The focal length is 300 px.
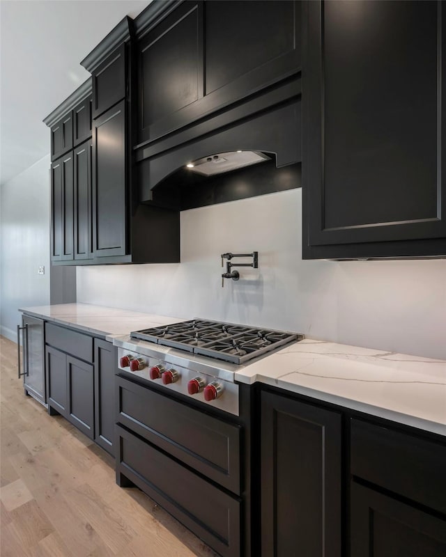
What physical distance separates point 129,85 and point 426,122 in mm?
1860

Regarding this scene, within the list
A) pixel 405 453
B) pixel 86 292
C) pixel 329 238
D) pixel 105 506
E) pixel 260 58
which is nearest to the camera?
pixel 405 453

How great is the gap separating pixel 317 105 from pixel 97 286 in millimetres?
2802

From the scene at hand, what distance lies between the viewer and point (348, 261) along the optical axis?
58.8 inches

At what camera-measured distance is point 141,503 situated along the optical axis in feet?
5.48

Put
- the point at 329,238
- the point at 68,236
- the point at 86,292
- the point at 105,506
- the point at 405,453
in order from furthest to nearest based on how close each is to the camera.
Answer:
the point at 86,292
the point at 68,236
the point at 105,506
the point at 329,238
the point at 405,453

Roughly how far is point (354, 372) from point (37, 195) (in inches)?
196

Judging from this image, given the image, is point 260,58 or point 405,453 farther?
point 260,58

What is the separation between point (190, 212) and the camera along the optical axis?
2285mm

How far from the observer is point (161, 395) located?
1.46 metres

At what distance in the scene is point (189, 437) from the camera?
134cm

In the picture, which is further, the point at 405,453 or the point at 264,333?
the point at 264,333

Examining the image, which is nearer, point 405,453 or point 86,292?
point 405,453

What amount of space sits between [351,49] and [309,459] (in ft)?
4.73

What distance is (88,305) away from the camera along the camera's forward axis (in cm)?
326

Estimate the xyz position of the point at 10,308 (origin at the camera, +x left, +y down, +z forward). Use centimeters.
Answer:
(383, 53, 541)

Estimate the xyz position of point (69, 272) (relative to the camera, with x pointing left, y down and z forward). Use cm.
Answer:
(202, -8, 394)

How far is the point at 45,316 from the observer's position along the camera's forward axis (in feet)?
8.33

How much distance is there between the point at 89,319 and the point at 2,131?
111 inches

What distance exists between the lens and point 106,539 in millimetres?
1456

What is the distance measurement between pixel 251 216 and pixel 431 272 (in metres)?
1.01

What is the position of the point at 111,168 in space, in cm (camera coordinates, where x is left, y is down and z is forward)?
(81, -80, 219)

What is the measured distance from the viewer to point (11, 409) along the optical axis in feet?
9.16
